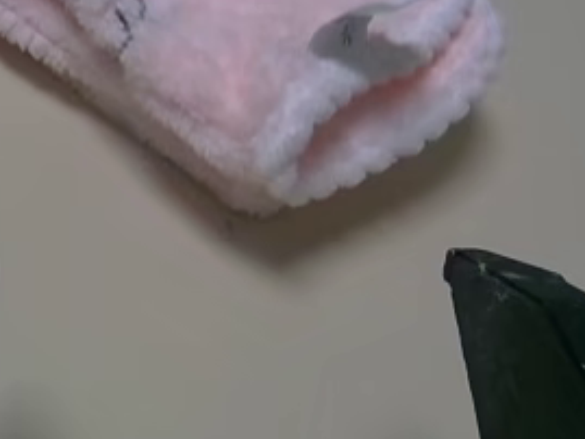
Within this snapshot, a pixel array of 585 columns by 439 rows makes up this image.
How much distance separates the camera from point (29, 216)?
169 millimetres

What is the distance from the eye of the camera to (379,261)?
196mm

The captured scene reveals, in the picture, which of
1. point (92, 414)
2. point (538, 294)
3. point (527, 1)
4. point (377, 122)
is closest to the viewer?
point (538, 294)

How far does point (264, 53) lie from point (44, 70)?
0.179 ft

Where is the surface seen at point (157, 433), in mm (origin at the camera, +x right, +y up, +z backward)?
(-23, -37, -147)

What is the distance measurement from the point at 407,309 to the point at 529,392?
0.280ft

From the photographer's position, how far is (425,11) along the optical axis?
0.22 metres

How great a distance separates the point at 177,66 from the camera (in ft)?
0.62

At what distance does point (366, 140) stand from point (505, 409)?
102mm

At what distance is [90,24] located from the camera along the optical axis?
192mm

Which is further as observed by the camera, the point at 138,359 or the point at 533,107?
the point at 533,107

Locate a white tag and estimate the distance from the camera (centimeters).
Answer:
(355, 42), 19.7 centimeters

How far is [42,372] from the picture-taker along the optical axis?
146mm

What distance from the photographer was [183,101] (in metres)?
0.19

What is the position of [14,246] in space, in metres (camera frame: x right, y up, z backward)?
(-0.055, -0.006, -0.163)

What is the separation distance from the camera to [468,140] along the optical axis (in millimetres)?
240

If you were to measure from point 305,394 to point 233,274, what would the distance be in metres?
0.03

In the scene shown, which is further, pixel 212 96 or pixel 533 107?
pixel 533 107
